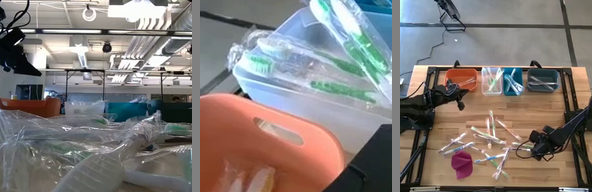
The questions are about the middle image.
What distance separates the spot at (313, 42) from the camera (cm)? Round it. 34 cm
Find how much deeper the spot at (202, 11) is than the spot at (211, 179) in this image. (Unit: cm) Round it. 269 cm
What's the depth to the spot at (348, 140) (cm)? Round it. 27 cm
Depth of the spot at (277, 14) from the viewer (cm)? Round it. 260 cm
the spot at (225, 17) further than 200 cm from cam yes
